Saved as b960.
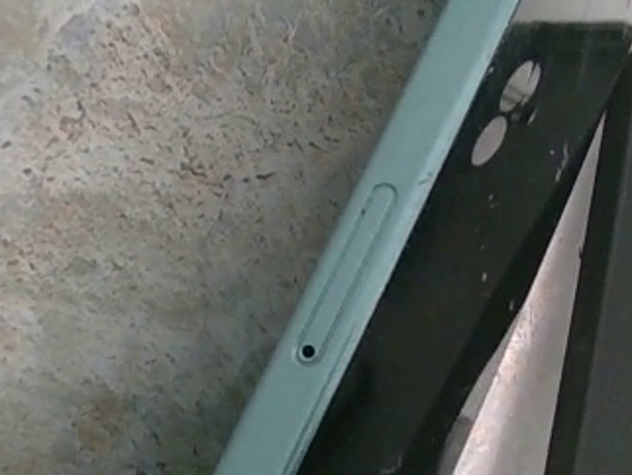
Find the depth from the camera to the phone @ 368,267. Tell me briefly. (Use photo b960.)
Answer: The camera is separated from the phone @ 368,267 by 8.3 centimetres.
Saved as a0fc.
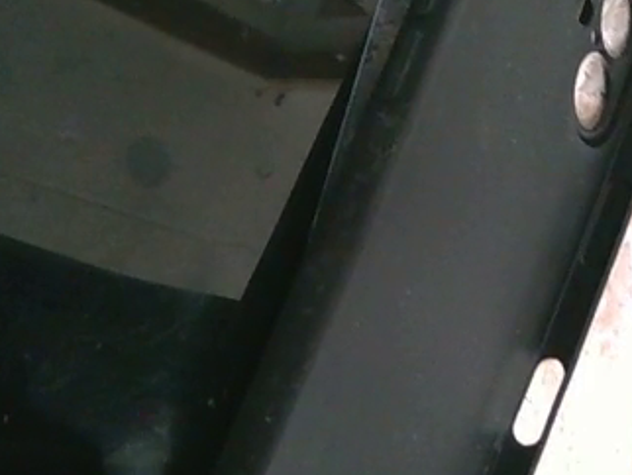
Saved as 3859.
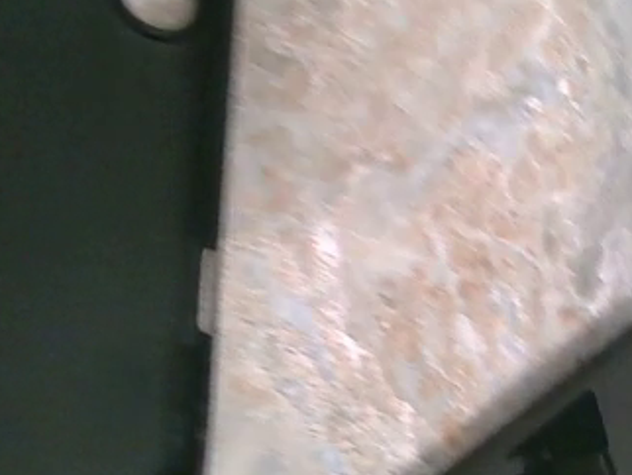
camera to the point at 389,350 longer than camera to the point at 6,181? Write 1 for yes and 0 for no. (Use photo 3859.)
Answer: 1
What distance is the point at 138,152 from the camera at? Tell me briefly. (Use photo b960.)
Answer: The point at 138,152 is at a depth of 8.1 centimetres.
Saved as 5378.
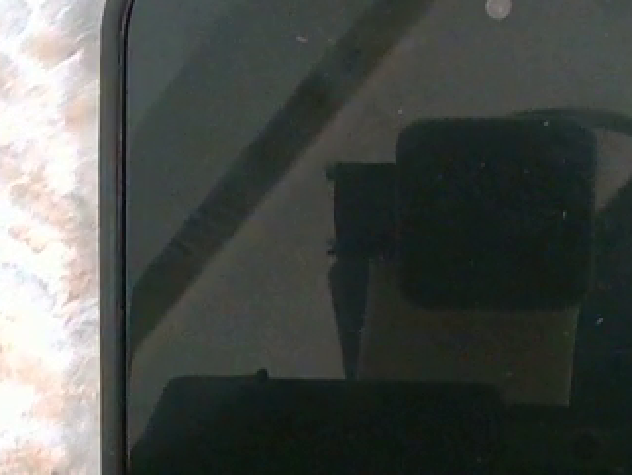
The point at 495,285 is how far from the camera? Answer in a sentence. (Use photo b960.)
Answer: The camera is separated from the point at 495,285 by 11.9 centimetres.
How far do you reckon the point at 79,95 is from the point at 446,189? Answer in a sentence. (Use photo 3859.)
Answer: A string stretched from the point at 79,95 to the point at 446,189 would measure 10.0 centimetres.
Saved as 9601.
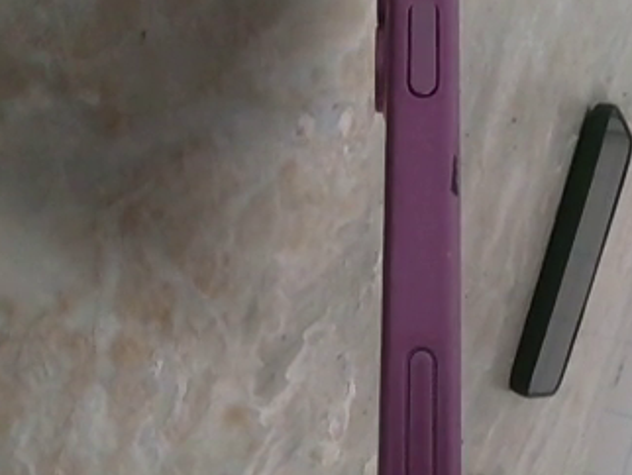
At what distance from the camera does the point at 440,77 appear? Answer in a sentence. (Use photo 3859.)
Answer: Seen from the camera, the point at 440,77 lies at a depth of 21.6 centimetres.
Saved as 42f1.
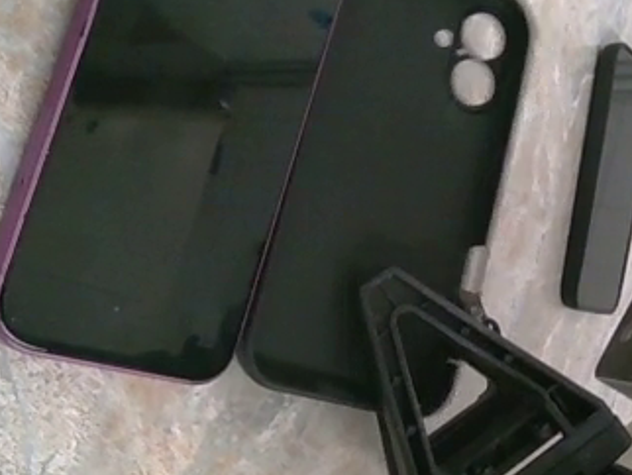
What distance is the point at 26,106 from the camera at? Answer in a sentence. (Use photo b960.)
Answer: Relative to the camera, the point at 26,106 sits at a depth of 7.2 centimetres.
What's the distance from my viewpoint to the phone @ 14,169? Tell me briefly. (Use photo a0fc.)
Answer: The depth of the phone @ 14,169 is 8.7 centimetres.
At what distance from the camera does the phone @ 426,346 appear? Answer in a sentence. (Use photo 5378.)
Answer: The z-distance from the camera to the phone @ 426,346 is 8.5 centimetres.
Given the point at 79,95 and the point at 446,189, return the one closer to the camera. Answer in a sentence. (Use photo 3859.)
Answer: Between the point at 79,95 and the point at 446,189, the one more in the foreground is the point at 79,95.
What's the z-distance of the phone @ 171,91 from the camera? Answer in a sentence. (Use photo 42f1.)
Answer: The range from the camera to the phone @ 171,91 is 19.3 centimetres.
